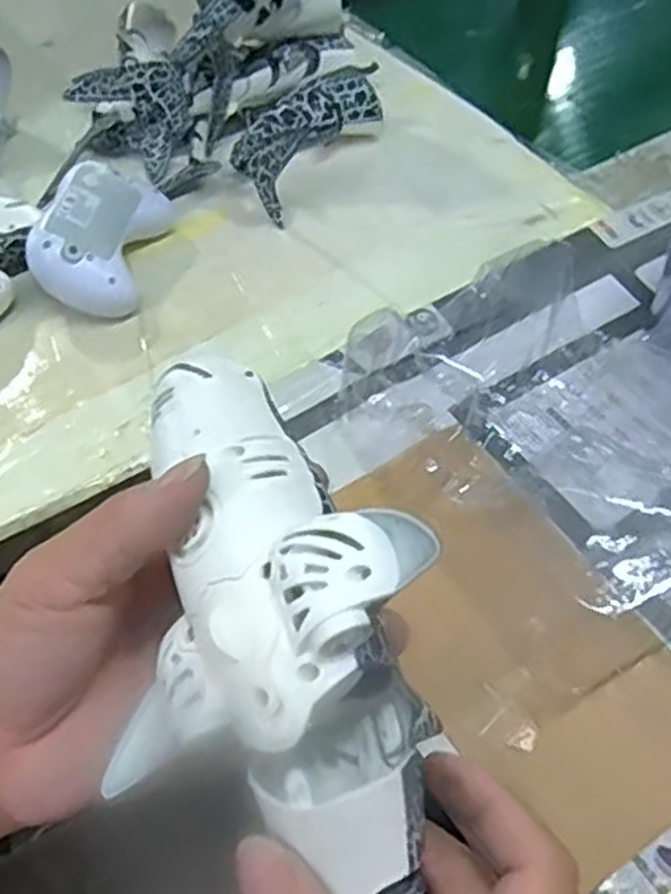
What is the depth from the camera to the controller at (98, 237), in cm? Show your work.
Edge pixels: (126, 174), (68, 308)
True size across the line of sight ≈ 9.4 cm
Apparent size = √((126 − 68)² + (308 − 174)²) = 146 px
Focal length ≈ 810 px
Depth = focal length × true size ÷ apparent size = 810 × 9.4 ÷ 146 = 52.2 cm
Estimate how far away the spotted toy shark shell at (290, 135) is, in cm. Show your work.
Edge pixels: (375, 65), (254, 187)
True size across the line of sight ≈ 12.3 cm
Apparent size = √((375 − 254)² + (187 − 65)²) = 172 px
Depth = focal length × true size ÷ apparent size = 810 × 12.3 ÷ 172 = 57.9 cm
